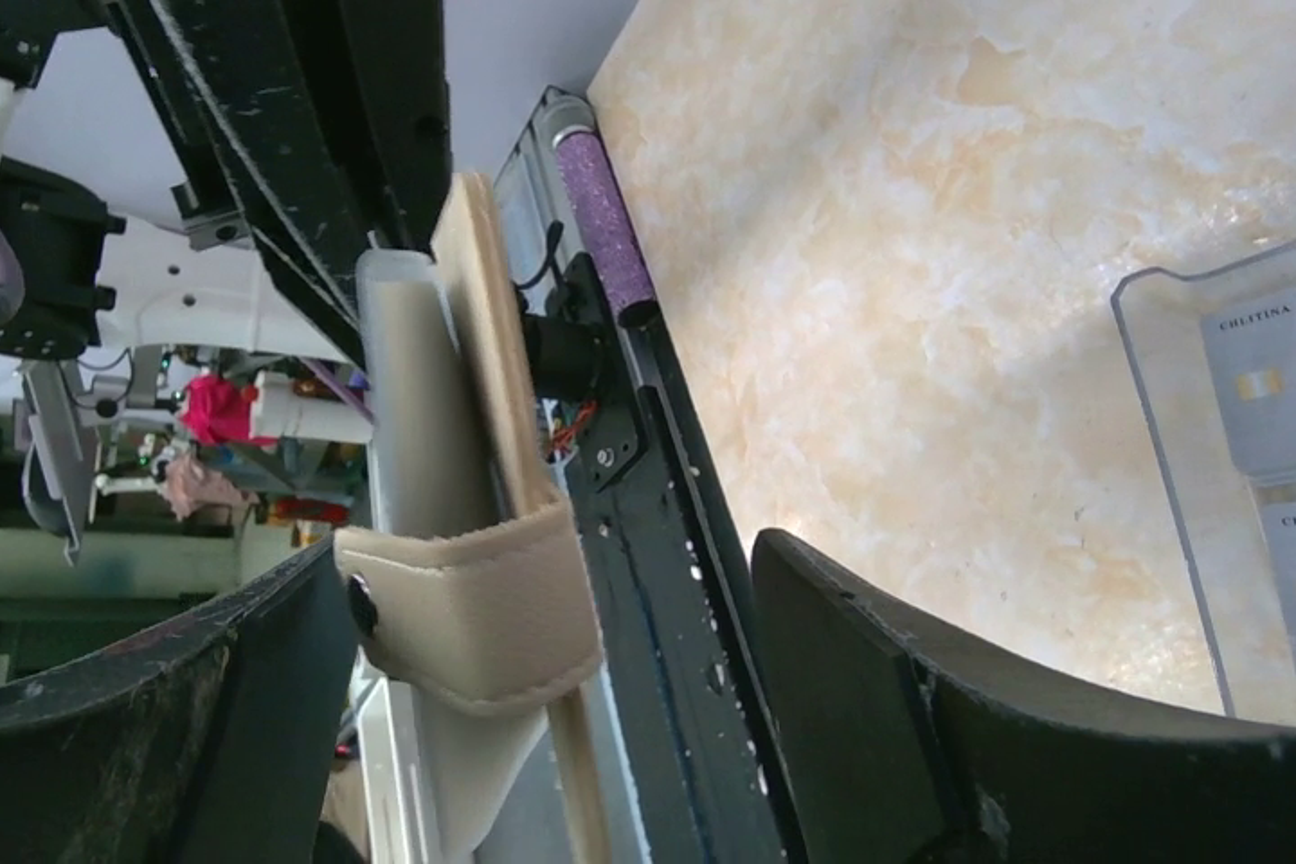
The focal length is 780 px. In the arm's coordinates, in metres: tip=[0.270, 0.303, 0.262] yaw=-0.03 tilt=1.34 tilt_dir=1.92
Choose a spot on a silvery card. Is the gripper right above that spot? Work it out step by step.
Silvery card: pixel (1277, 333)
Where the gripper would land: (1140, 590)
Offset right in the image ≈ 0.059 m
Offset up in the image ≈ 0.077 m
Image right, in the arm's axes = (cos(yaw), sin(yaw)) = (cos(-0.03), sin(-0.03)) = (1.000, -0.030)
Image up, in the arm's axes = (-sin(yaw), cos(yaw)) = (0.030, 1.000)
Move = offset right * image right + offset up * image up = 0.059 * (1.000, -0.030) + 0.077 * (0.030, 1.000) = (0.061, 0.075) m
Goal = tip + move = (0.270, 0.303) + (0.061, 0.075) = (0.331, 0.378) m
Length of the move = sqrt(0.061^2 + 0.075^2) = 0.097 m
Lined up (within 0.02 m)? 0.097 >= 0.02, so no
